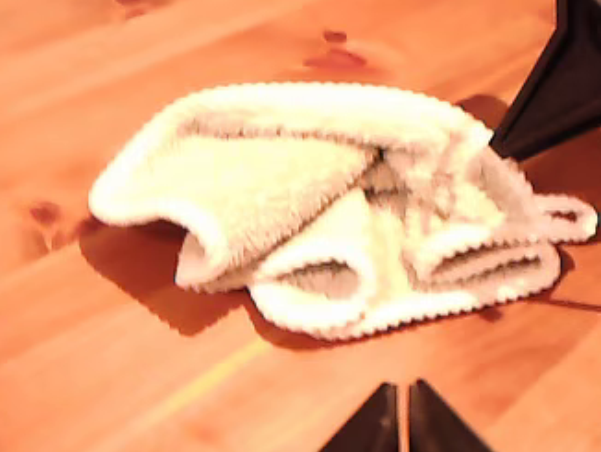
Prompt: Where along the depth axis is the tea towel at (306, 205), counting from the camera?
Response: About 372mm.

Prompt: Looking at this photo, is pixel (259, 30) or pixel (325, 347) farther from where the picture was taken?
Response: Pixel (259, 30).

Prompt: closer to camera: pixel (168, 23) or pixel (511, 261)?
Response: Pixel (511, 261).

